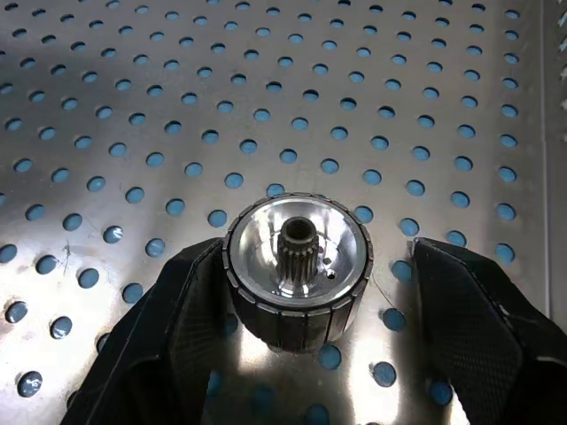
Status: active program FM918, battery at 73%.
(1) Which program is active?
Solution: The active program is FM918.
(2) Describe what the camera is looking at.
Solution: A round part with a dark ribbed rim, a shiny silver dish-shaped top and a dark ridged post in its centre sits on a metal sheet full of round holes. Black gripper fingers are on either side of it.
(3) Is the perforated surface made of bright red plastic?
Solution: No, the perforated surface is silver-grey metal.
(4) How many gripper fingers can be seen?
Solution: Two gripper fingers can be seen.
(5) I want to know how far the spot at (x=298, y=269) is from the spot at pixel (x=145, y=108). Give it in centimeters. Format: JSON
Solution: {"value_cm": 10.0}
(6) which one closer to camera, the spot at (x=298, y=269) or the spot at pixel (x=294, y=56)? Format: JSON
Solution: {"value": "spot at (x=298, y=269)"}
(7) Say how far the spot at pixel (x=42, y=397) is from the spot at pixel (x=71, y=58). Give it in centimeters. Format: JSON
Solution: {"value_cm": 13.8}
